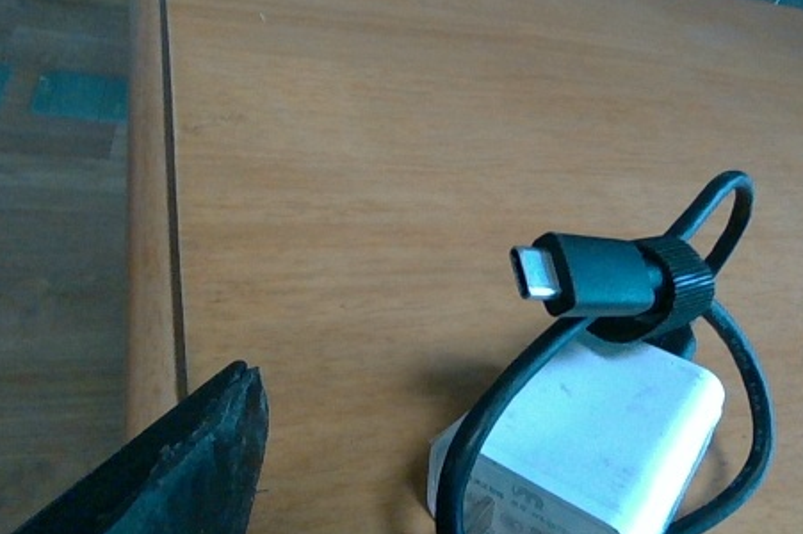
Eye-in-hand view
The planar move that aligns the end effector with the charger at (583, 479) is 1 centimeter to the right and 3 centimeters down.
